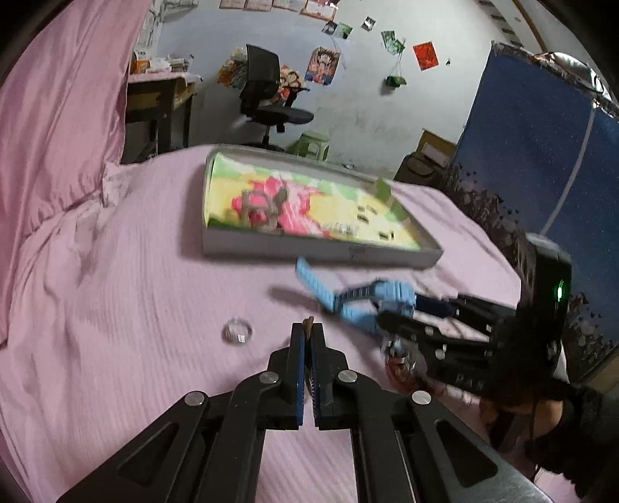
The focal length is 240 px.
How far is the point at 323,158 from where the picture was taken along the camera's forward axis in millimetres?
1953

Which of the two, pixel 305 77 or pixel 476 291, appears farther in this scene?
pixel 305 77

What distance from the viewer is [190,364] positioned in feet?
0.447

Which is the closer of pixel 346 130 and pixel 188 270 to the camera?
pixel 188 270

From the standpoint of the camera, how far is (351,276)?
0.264 metres

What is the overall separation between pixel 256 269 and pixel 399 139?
274.1 centimetres

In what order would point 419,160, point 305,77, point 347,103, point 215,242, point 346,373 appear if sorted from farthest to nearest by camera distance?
point 347,103
point 305,77
point 419,160
point 215,242
point 346,373

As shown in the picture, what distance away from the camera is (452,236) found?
1.595 ft

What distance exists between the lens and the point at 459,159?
114.6 cm

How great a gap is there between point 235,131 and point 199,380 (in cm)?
208.8

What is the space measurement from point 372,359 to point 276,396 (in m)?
0.137

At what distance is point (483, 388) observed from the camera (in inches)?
4.16

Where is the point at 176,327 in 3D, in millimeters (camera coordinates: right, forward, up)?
(-95, 153, -43)

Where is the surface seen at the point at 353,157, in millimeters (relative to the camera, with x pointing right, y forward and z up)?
(501, 2279, 1185)

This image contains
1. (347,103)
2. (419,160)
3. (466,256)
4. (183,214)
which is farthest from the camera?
(347,103)

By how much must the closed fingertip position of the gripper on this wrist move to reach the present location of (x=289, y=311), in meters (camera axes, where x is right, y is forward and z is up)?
(-0.013, 0.068, 0.000)

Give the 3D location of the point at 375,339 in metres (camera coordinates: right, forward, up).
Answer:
(0.063, 0.203, -0.063)

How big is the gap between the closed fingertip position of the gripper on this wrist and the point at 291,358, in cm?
4.6

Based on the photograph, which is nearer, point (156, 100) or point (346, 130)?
point (156, 100)

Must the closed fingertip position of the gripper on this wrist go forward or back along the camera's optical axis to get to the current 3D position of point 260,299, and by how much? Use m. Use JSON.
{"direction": "forward", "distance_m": 0.068}

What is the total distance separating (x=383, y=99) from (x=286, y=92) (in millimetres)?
997

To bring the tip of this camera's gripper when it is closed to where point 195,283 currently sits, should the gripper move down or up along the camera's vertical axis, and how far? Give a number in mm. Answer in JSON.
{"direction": "up", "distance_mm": 23}

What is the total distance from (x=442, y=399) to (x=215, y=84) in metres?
2.144

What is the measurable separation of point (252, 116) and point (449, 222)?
140.7 cm

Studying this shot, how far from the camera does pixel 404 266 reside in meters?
0.316

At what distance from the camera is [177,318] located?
0.519ft

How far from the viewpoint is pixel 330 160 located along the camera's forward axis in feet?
7.332
